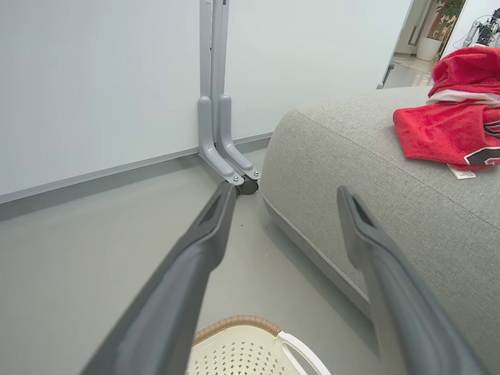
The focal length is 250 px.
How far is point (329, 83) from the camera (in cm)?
104.9
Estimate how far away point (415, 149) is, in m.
0.353
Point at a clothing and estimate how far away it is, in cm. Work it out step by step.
Pixel: (466, 120)
Endpoints: (456, 167), (481, 46)
Apparent size = √((481 − 456)² + (167 − 46)²) = 124 px
Real size ≈ 16.5 cm
Depth = focal length × real size ÷ apparent size = 250 × 16.5 ÷ 124 = 33.3 cm
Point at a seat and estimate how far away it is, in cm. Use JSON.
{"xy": [466, 250], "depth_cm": 29.7}
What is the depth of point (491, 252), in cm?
28.4
